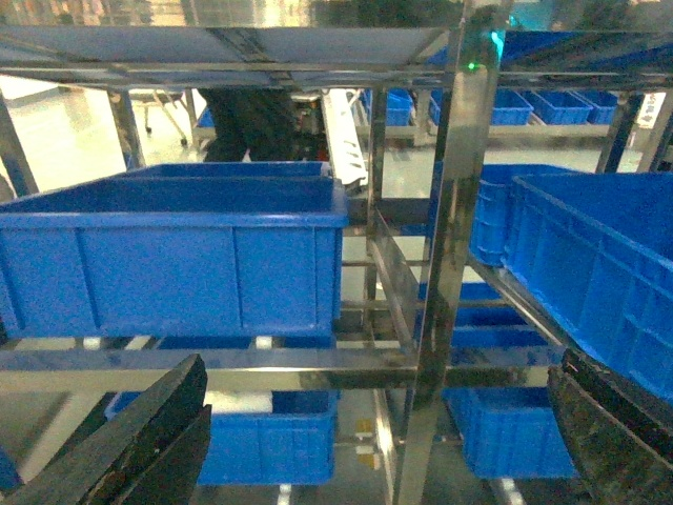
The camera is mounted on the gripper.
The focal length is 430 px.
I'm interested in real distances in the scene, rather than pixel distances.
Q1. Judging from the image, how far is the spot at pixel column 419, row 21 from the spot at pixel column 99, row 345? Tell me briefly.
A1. Close to 21.3 in.

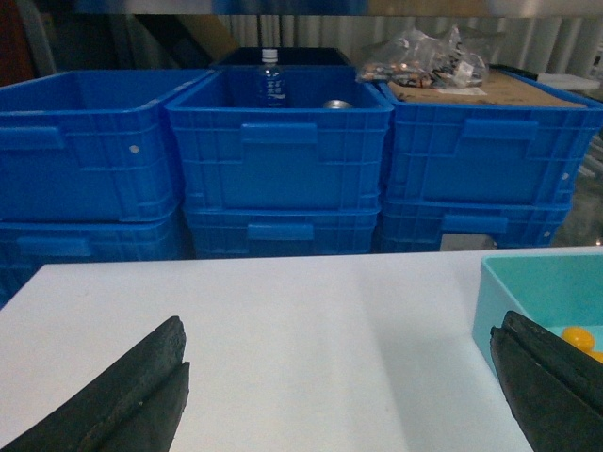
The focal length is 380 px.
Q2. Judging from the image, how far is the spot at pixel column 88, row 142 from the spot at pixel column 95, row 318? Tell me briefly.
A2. Close to 8.9 in.

